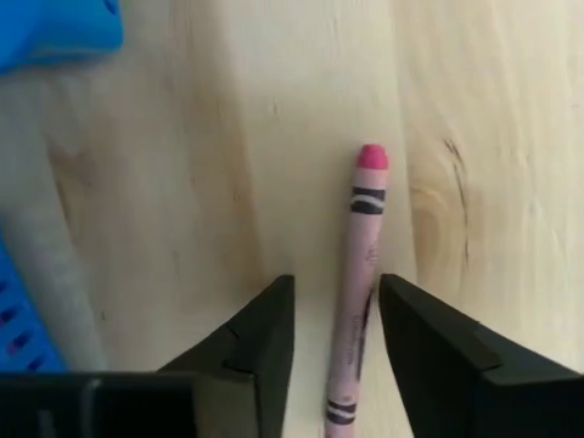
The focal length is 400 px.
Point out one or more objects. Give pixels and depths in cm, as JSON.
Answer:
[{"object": "pink crayon", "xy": [353, 292], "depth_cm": 10.5}]

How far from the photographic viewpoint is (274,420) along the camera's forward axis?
0.074 metres

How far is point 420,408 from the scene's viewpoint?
79 mm

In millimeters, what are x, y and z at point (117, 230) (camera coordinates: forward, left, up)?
(104, 45, -3)

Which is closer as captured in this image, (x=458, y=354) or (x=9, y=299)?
(x=458, y=354)

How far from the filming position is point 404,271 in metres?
0.107

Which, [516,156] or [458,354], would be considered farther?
[516,156]

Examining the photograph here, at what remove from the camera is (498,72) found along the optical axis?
97mm

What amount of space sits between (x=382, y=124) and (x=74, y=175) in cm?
7.9

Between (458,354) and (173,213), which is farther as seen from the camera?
(173,213)

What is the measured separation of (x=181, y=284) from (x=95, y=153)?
0.130 feet

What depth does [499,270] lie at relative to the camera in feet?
0.350

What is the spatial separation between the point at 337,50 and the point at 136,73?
0.162 ft

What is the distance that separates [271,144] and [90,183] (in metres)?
0.047

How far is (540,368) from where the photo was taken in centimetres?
5.8

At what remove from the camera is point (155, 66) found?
0.317 feet

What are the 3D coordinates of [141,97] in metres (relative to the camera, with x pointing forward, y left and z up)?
(0.098, 0.037, 0.030)

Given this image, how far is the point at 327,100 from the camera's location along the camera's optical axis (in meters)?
0.098
